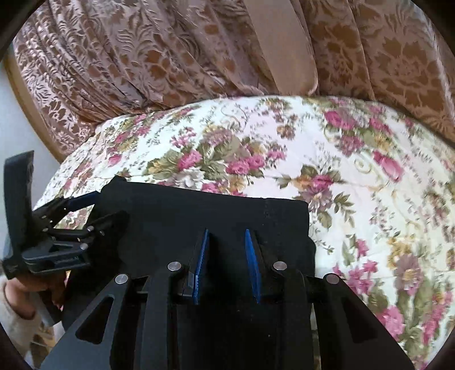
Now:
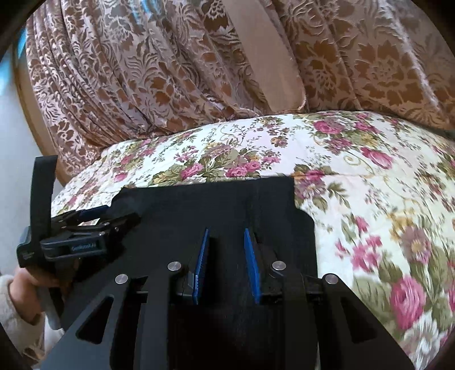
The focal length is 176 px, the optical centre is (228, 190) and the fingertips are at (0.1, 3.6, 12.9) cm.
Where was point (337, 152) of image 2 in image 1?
[347, 153]
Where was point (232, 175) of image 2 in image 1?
[233, 172]
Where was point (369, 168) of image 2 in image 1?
[379, 178]
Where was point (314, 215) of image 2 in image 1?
[316, 232]
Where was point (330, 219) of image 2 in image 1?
[332, 239]
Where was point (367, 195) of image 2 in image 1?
[373, 214]
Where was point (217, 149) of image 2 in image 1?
[216, 134]
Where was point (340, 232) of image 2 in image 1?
[340, 254]
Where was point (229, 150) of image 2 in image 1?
[230, 138]
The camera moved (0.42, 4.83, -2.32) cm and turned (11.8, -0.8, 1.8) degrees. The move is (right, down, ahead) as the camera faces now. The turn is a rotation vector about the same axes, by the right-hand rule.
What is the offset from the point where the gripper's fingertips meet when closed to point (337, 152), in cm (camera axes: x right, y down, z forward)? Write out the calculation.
Match in image 1: (347, 153)
Lens distortion: significant, but it mostly cancels in the depth
Corrected for the turn = (347, 153) rotated by (-11.8, 0.8, -1.8) degrees = (347, 186)
Shift in y = 186 - 152 = 34 px
Pixels from centre = 186 - 190 = -4 px
Depth = (focal length * move down - pixels from centre * move ahead) / shift = (176 * 4.83 - (-4) * (-2.32)) / 34 = (850.08 - 9.28) / 34 = 840.8 / 34 = 24.7 cm
Right of the camera ~ 18.2 cm
Down from the camera ~ -6.3 cm
Offset = (right, down, depth) - fingertips = (18.2, -6.3, 24.7) - (0.1, 3.6, 12.9) = (18.1, -9.9, 11.8) cm
Would the fingertips close on that exact spot? no
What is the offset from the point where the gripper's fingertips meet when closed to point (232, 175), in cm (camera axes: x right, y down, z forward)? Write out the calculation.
Match in image 1: (233, 172)
Lens distortion: small
Corrected for the turn = (233, 172) rotated by (-11.8, 0.8, -1.8) degrees = (235, 208)
Shift in y = 208 - 175 = 33 px
Pixels from centre = 208 - 190 = 18 px
Depth = (focal length * move down - pixels from centre * move ahead) / shift = (176 * 4.83 - 18 * (-2.32)) / 33 = (850.08 - (-41.76)) / 33 = 891.84 / 33 = 27.0 cm
Right of the camera = (x - centre x) * depth / focal length = (232 - 228) * 27.0 / 176 = 0.6 cm
Down from the camera = (y - centre y) * depth / focal length = (175 - 190) * 27.0 / 176 = -2.3 cm
Offset = (right, down, depth) - fingertips = (0.6, -2.3, 27.0) - (0.1, 3.6, 12.9) = (0.5, -5.9, 14.1) cm
Would the fingertips close on that exact spot? no
